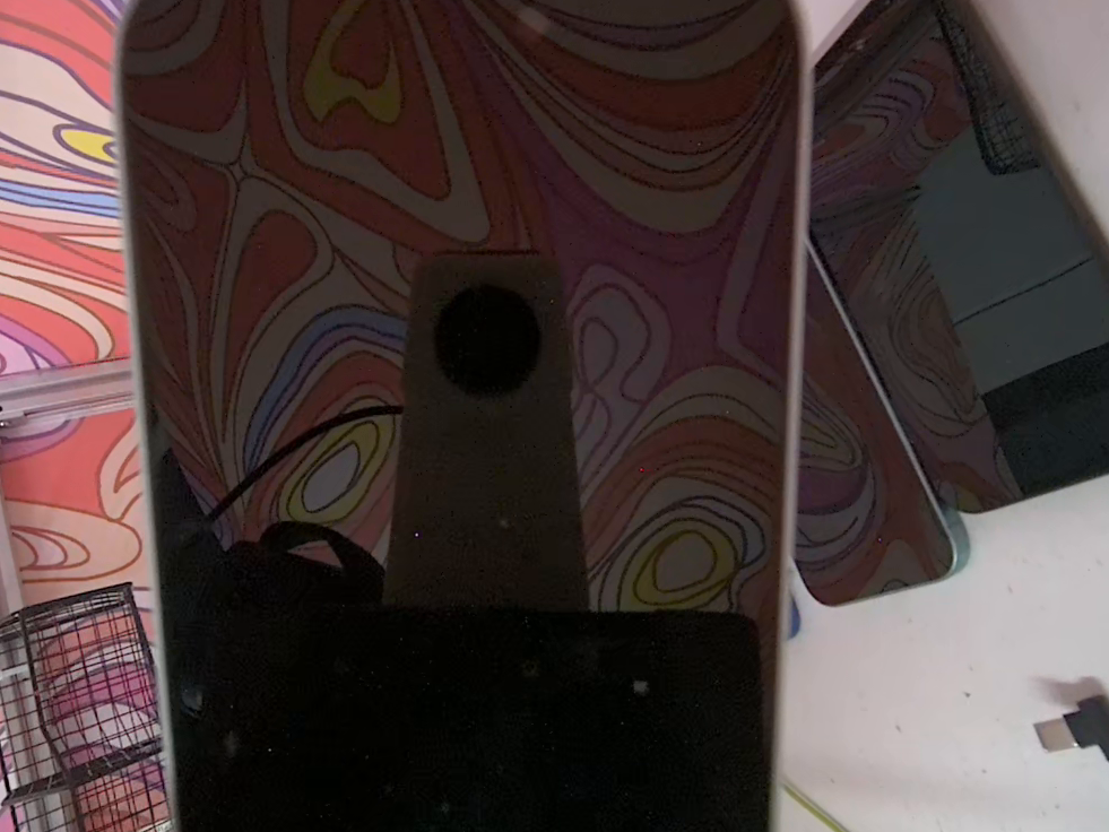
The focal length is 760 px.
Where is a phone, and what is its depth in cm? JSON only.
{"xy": [466, 158], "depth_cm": 8.1}
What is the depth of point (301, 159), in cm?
8.1
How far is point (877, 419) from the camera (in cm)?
27.2
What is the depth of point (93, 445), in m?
0.728
